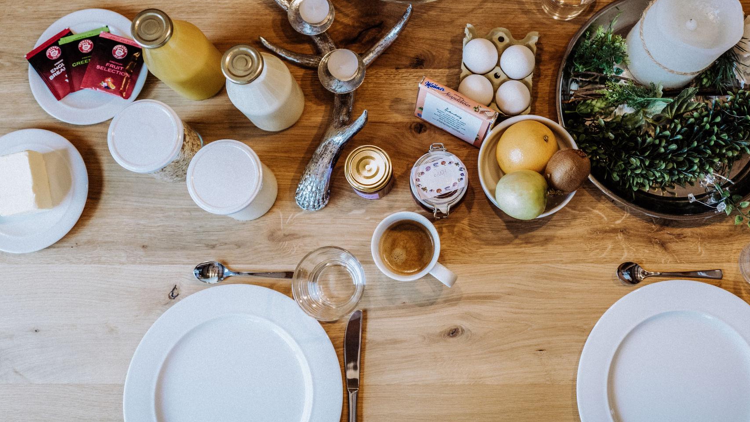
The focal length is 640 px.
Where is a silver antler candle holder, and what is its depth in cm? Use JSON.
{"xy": [329, 75], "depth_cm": 80.6}
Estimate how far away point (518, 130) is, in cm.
78.3
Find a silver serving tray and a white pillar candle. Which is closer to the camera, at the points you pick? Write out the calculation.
Silver serving tray: at (678, 197), depth ≈ 83.5 cm
White pillar candle: at (684, 34), depth ≈ 73.4 cm
Compare the depths: 73.4 < 83.5
Answer: white pillar candle
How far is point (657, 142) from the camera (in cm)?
79.1
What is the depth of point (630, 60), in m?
0.84
